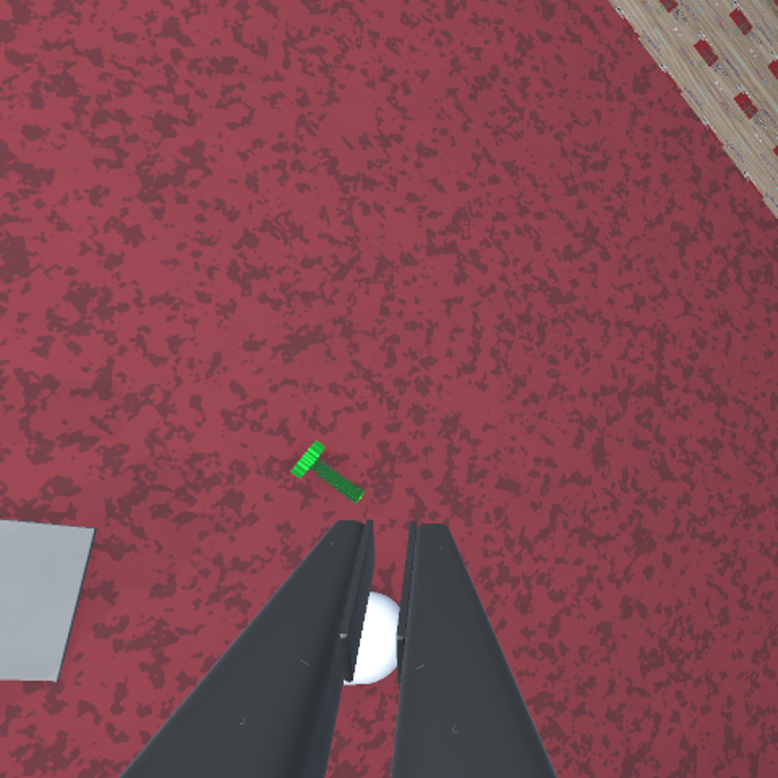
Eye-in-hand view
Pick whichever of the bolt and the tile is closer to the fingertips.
the bolt

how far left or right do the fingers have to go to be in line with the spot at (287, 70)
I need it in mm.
left: 127 millimeters

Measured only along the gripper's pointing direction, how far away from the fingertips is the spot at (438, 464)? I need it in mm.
approximately 246 millimeters

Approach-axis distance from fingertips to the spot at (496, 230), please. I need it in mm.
approximately 374 millimeters

